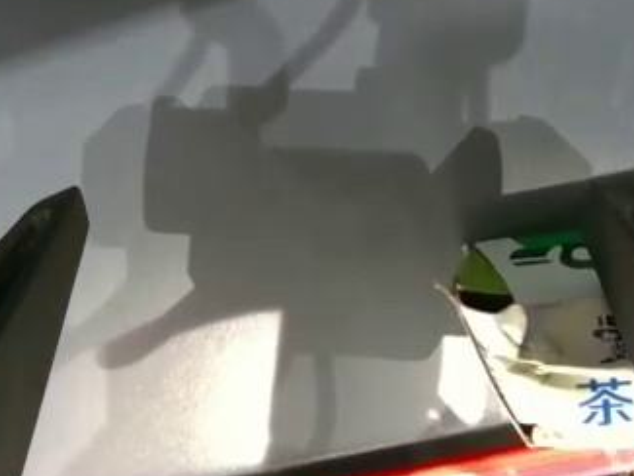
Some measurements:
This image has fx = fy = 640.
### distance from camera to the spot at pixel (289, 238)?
18.0 centimetres

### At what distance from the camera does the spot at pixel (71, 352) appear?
18.8 centimetres

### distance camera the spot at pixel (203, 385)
18.5 centimetres

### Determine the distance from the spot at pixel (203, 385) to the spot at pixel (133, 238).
4.7 centimetres

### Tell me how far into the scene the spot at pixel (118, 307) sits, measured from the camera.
18.6 centimetres

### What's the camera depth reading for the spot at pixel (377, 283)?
17.9 centimetres

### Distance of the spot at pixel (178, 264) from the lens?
18.3 centimetres

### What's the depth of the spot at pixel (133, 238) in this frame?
18.4 centimetres

